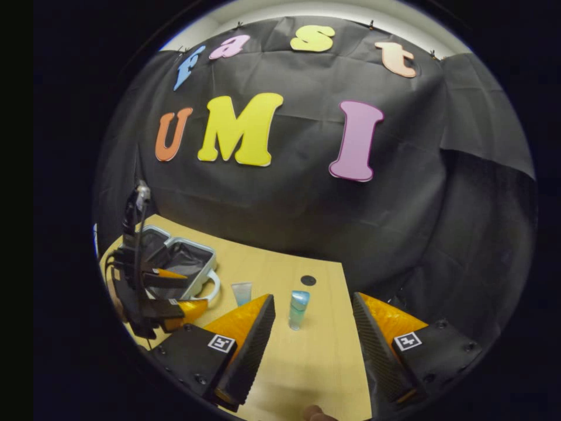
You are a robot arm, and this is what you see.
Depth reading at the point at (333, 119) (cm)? 60.0
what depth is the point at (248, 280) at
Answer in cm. 61.0
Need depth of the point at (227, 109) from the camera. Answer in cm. 69.9
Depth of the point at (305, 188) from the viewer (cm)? 69.3
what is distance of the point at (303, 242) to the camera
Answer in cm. 77.5
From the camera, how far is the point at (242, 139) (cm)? 70.8
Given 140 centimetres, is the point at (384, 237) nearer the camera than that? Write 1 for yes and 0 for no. 1
